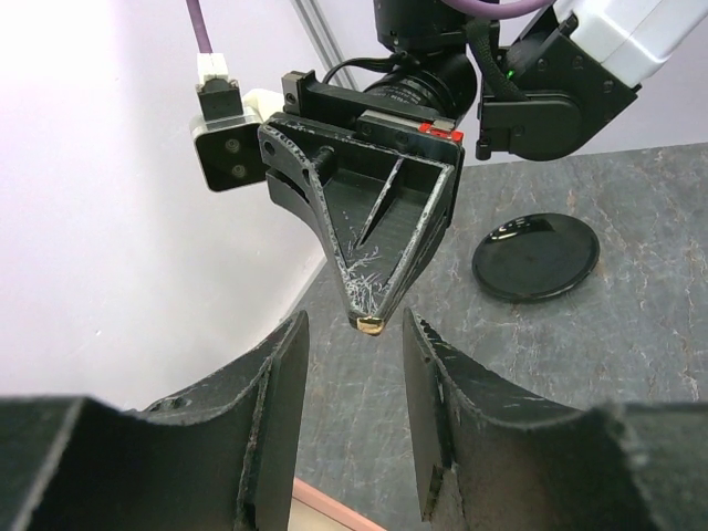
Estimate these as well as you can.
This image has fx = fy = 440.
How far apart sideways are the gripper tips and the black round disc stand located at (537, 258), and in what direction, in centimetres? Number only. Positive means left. -22
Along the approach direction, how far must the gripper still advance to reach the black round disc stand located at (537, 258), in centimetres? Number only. 27
